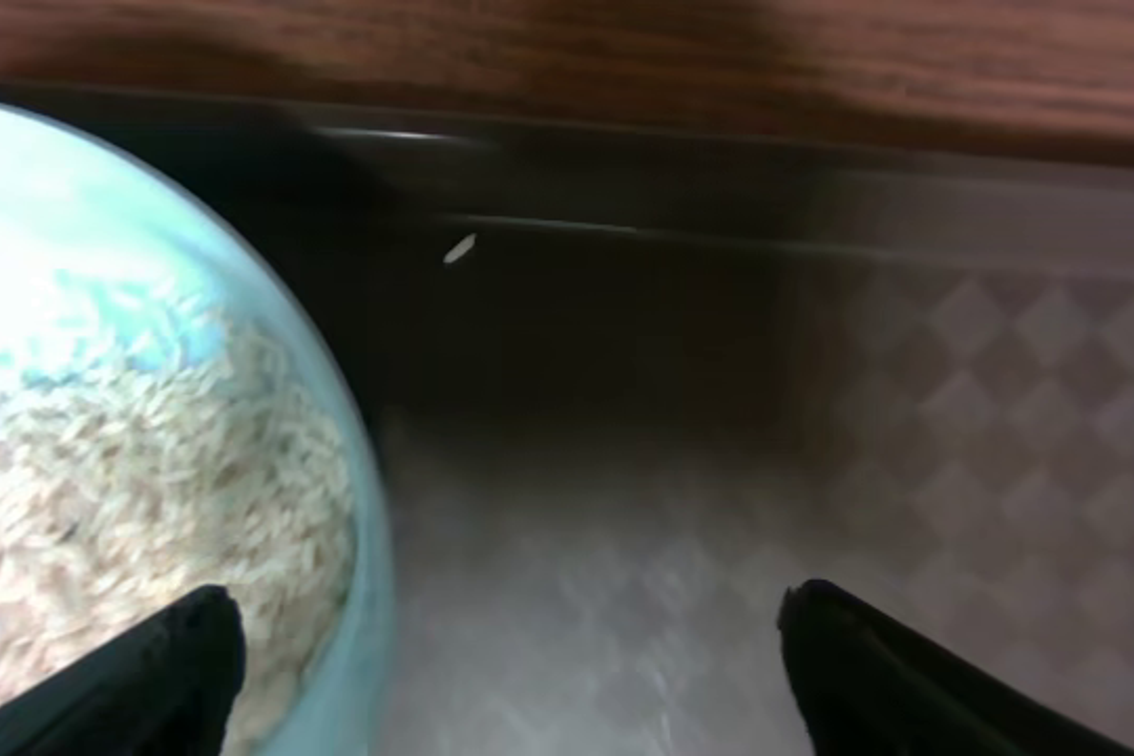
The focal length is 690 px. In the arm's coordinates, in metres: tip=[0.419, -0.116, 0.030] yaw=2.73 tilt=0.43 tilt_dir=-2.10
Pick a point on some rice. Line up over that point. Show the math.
Rice: at (89, 486)
Spot straight below the gripper: (493, 550)
Error right in the picture ≈ -0.070 m
Error up in the picture ≈ 0.014 m
Picture right, in the arm's axes = (cos(yaw), sin(yaw)) = (cos(2.73), sin(2.73)) = (-0.916, 0.400)
Picture up, in the arm's axes = (-sin(yaw), cos(yaw)) = (-0.400, -0.916)
Move = error right · picture right + error up · picture up = -0.070 · (-0.916, 0.400) + 0.014 · (-0.400, -0.916) = (0.059, -0.041) m
Target = tip + move = (0.419, -0.116) + (0.059, -0.041) = (0.478, -0.157) m
Length of the move = √(0.059² + (-0.041)²) = 0.072 m
Lined up before the move (within 0.02 m)? 0.072 ≥ 0.02, so no
